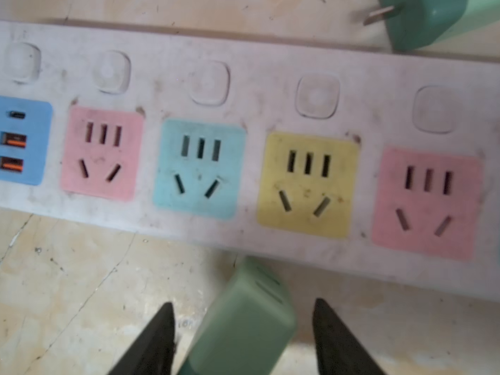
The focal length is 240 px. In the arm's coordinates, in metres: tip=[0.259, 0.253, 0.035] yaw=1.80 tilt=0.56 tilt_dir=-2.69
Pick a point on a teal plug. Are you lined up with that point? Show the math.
Teal plug: pixel (435, 8)
Spot straight below the gripper: (239, 316)
Gap right in the picture ≈ 0.075 m
Gap up in the picture ≈ 0.112 m
Picture right, in the arm's axes = (cos(yaw), sin(yaw)) = (cos(1.80), sin(1.80)) = (-0.227, 0.974)
Picture up, in the arm's axes = (-sin(yaw), cos(yaw)) = (-0.974, -0.227)
Move = gap right · picture right + gap up · picture up = 0.075 · (-0.227, 0.974) + 0.112 · (-0.974, -0.227) = (-0.126, 0.048) m
Target = tip + move = (0.259, 0.253) + (-0.126, 0.048) = (0.133, 0.301) m
Distance to move = √((-0.126)² + 0.048²) = 0.135 m
Lined up (within 0.02 m)? 0.135 ≥ 0.02, so no
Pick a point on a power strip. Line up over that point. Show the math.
Power strip: pixel (346, 161)
Spot straight below the gripper: (239, 316)
Gap right in the picture ≈ 0.040 m
Gap up in the picture ≈ 0.056 m
Picture right, in the arm's axes = (cos(yaw), sin(yaw)) = (cos(1.80), sin(1.80)) = (-0.227, 0.974)
Picture up, in the arm's axes = (-sin(yaw), cos(yaw)) = (-0.974, -0.227)
Move = gap right · picture right + gap up · picture up = 0.040 · (-0.227, 0.974) + 0.056 · (-0.974, -0.227) = (-0.064, 0.026) m
Target = tip + move = (0.259, 0.253) + (-0.064, 0.026) = (0.195, 0.279) m
Distance to move = √((-0.064)² + 0.026²) = 0.069 m
Lined up before moving (within 0.02 m)? 0.069 ≥ 0.02, so no
